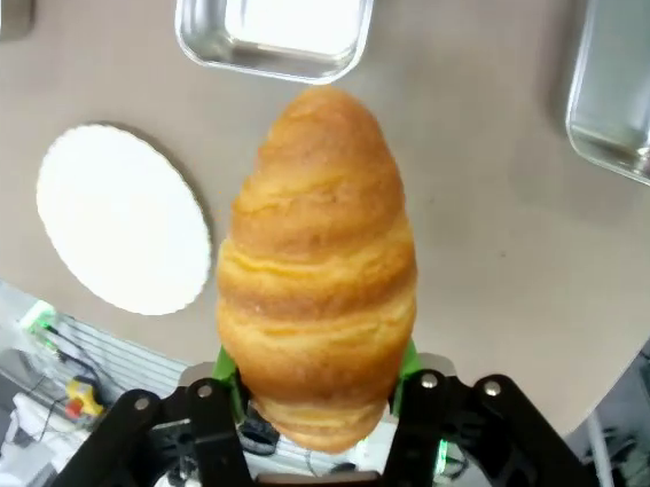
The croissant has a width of 53 mm.
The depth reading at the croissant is 95 mm.
